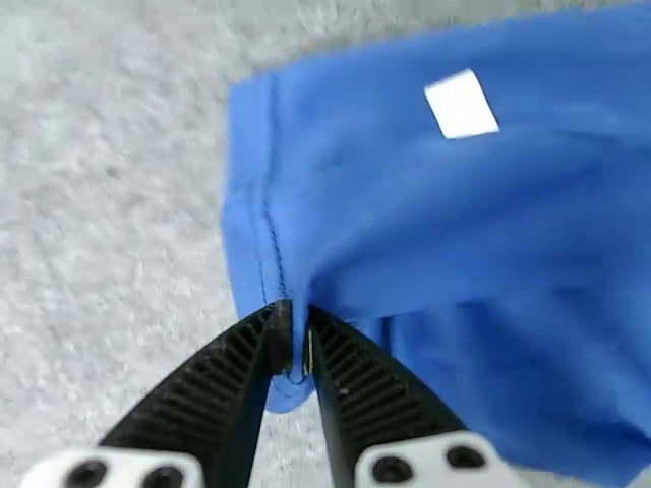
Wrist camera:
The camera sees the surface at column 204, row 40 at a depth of 16.6 centimeters.
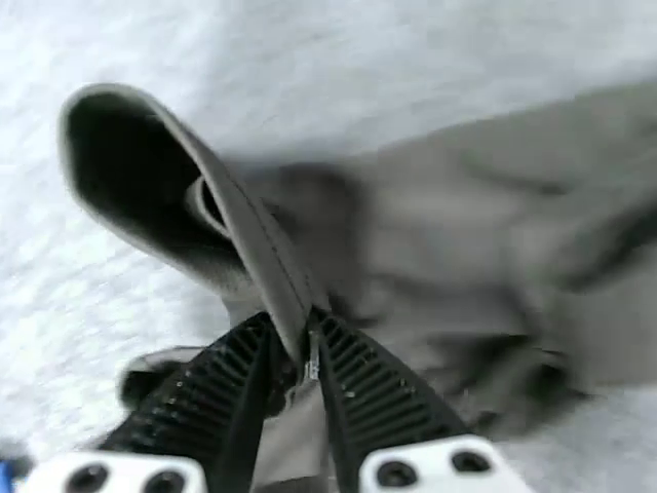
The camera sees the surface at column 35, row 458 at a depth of 21.9 centimeters.
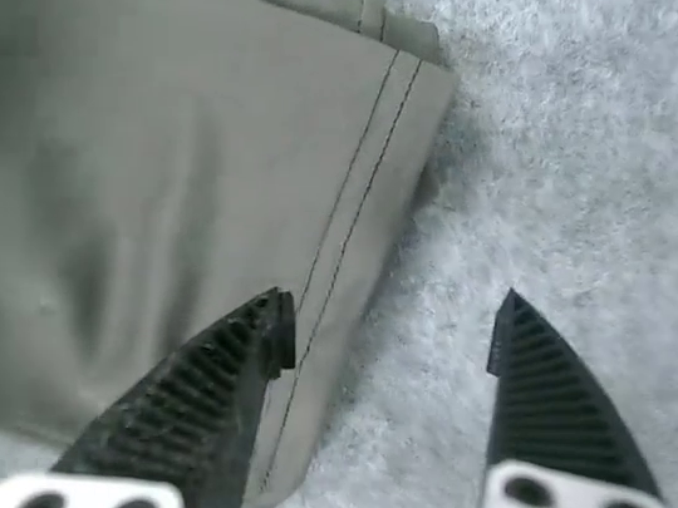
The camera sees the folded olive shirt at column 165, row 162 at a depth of 18.1 centimeters.
